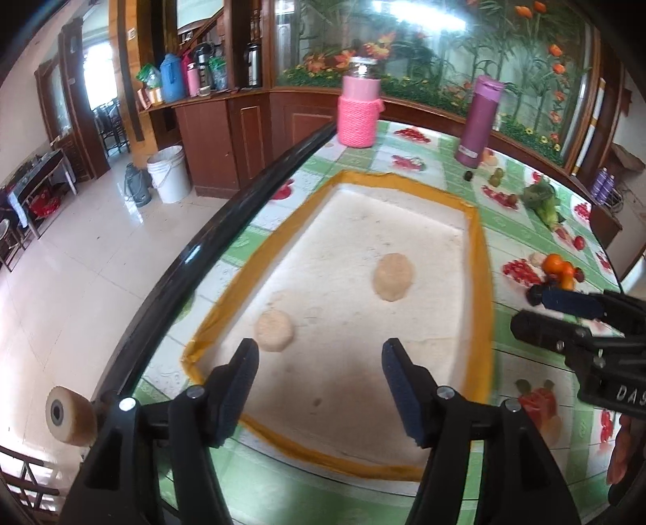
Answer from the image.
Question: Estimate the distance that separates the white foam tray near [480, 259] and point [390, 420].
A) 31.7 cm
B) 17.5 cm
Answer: B)

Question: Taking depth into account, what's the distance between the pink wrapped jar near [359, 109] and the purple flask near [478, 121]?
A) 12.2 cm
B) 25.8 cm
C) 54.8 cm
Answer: B)

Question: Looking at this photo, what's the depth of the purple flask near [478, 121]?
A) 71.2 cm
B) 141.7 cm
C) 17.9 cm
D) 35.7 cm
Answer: D)

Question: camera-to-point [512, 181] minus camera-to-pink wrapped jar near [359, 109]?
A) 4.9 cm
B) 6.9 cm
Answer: B)

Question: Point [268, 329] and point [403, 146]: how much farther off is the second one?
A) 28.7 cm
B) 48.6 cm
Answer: A)

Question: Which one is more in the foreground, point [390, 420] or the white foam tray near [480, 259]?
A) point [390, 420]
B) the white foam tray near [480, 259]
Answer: A)

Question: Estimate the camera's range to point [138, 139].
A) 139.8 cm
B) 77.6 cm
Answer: A)

